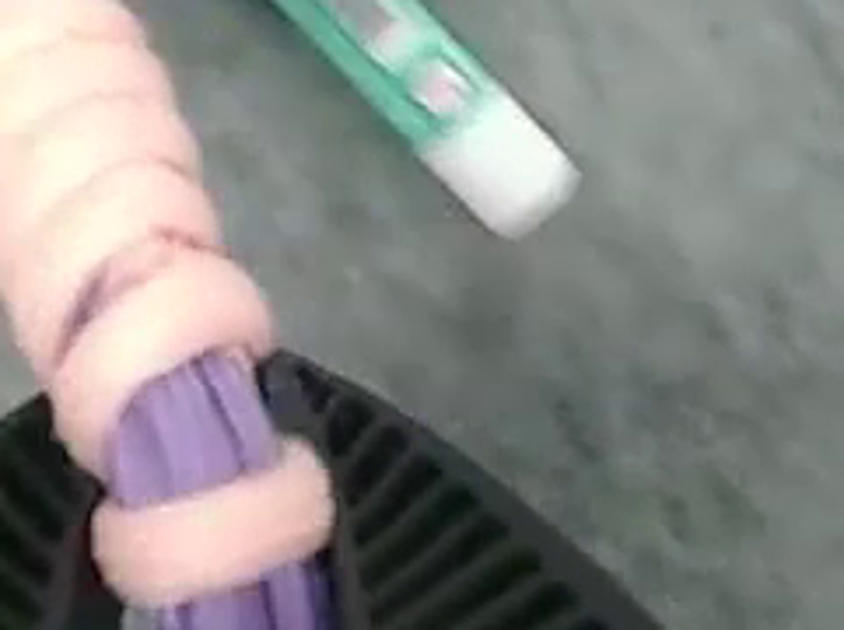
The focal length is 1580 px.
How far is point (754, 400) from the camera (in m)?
0.309
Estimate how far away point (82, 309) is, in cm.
11.6
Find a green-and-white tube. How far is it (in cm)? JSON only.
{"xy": [383, 36], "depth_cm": 27.8}
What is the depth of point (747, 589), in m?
0.301
